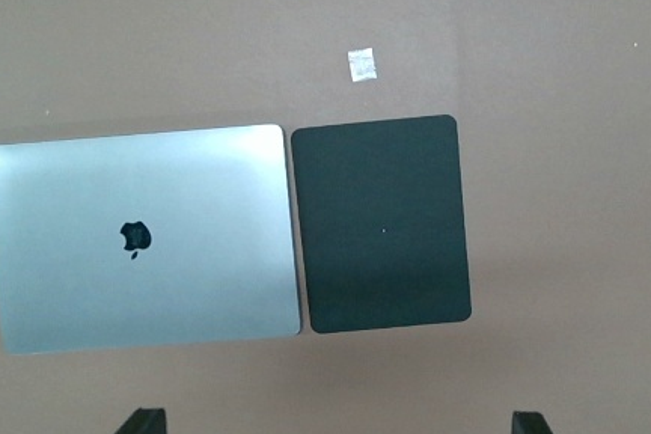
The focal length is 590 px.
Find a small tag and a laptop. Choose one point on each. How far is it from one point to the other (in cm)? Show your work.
Small tag: at (360, 58), depth ~ 56.0 cm
Laptop: at (133, 238), depth ~ 57.2 cm
Difference across the image ~ 28.4 cm
Depth difference = 57.2 - 56.0 = 1.2 cm
Total distance = sqrt(difference across the image**2 + depth difference**2) = sqrt(28.4**2 + 1.2**2) = 28.4 cm
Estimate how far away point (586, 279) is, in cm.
58.3
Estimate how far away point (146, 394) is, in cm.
59.8
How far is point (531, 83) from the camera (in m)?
0.562
